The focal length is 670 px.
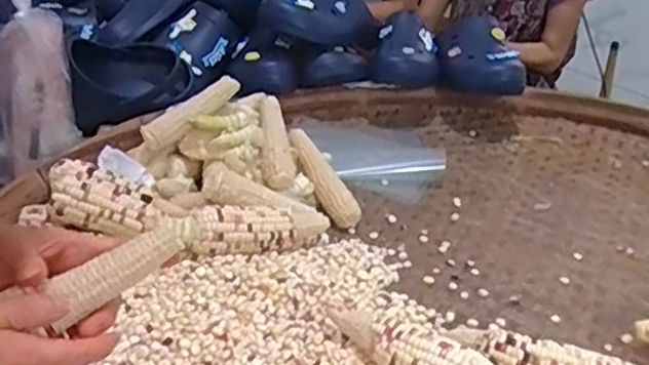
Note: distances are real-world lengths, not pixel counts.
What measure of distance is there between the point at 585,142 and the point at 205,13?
67.4 cm

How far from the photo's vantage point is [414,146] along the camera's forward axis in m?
1.063

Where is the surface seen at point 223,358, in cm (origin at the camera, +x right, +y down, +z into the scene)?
(-8.9, 15.6, 59.5)

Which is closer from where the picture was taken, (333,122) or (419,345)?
(419,345)

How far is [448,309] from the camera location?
27.63 inches

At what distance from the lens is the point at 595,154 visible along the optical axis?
1118 mm

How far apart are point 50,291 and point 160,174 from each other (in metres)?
0.424

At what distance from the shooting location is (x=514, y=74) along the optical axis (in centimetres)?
109.1

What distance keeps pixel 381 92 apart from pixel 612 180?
392mm

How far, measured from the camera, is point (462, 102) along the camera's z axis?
3.958ft

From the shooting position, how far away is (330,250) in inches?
31.14

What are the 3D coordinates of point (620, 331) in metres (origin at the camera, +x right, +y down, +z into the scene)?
(0.304, 0.153, 0.691)

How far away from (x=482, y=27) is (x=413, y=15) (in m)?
0.120

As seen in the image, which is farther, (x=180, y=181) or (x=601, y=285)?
(x=180, y=181)

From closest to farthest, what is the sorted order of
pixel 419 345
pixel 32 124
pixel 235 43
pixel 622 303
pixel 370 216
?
pixel 419 345 < pixel 622 303 < pixel 32 124 < pixel 370 216 < pixel 235 43

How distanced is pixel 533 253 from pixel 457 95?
1.470 feet

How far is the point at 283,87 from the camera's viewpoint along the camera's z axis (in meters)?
1.069

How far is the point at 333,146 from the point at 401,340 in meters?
0.500

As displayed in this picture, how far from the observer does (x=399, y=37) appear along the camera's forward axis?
1120 millimetres

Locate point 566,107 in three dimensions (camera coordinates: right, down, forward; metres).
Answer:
(0.423, -0.132, 1.177)

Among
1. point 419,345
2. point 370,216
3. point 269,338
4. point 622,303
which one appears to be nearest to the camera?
point 419,345

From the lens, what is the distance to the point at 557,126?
116.8cm

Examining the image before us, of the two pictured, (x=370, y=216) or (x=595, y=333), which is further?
(x=370, y=216)
